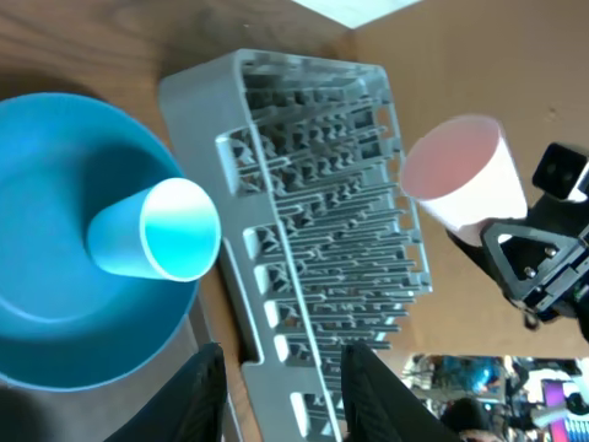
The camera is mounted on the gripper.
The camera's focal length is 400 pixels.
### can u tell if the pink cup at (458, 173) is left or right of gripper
right

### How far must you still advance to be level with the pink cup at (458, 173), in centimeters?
18.4 centimeters

